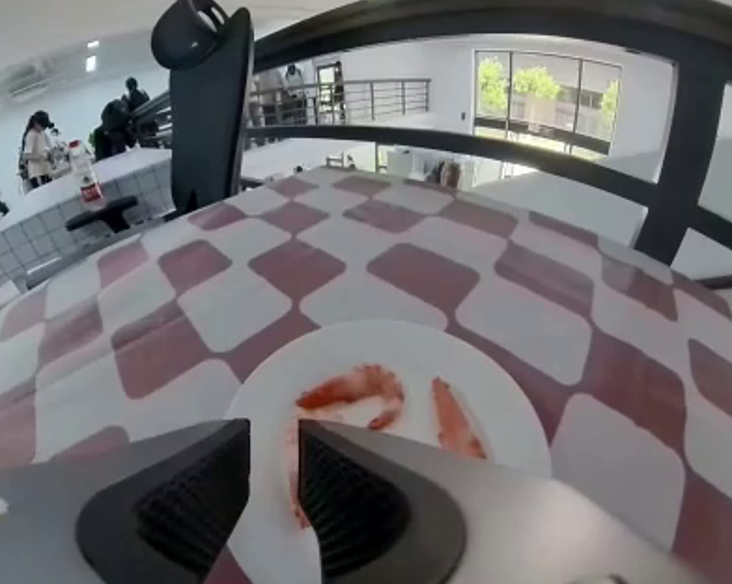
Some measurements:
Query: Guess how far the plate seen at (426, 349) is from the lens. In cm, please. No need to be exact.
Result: 16 cm.
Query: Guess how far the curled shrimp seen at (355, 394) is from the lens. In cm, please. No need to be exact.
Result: 14 cm.
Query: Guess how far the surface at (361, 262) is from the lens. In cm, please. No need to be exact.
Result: 25 cm.
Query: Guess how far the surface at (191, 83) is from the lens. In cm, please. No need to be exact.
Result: 48 cm.
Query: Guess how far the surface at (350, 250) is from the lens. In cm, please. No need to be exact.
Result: 26 cm.
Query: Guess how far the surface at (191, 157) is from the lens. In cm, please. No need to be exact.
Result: 54 cm.
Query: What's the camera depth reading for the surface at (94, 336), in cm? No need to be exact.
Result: 16 cm.
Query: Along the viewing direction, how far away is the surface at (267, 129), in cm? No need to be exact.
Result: 69 cm.
